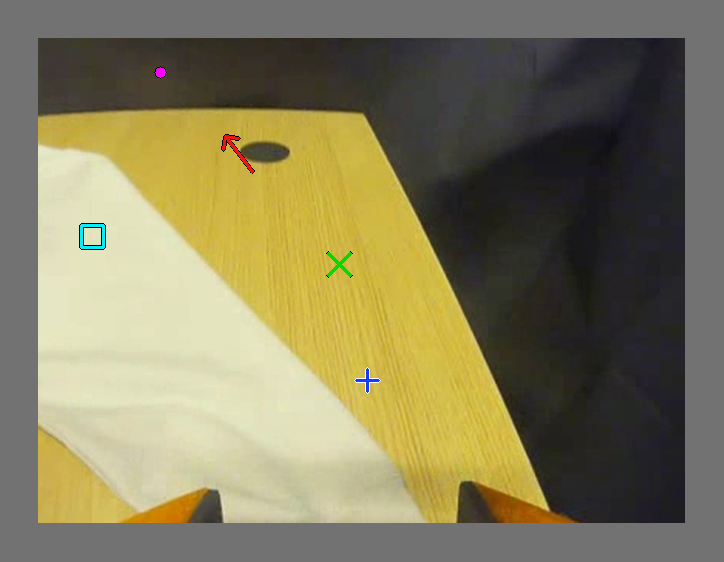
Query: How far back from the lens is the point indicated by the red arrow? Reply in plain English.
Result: About 53.2 cm.
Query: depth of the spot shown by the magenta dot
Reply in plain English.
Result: Around 55.0 cm.
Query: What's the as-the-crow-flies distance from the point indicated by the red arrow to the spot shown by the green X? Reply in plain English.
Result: Just about 28.1 cm.
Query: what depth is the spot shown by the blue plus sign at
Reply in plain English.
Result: I'd estimate 27.9 cm.
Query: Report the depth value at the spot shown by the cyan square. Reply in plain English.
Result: Somewhere near 34.9 cm.
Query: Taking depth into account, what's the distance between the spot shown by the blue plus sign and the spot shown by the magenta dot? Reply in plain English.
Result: 52.7 cm or so.
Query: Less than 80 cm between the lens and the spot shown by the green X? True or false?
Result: True
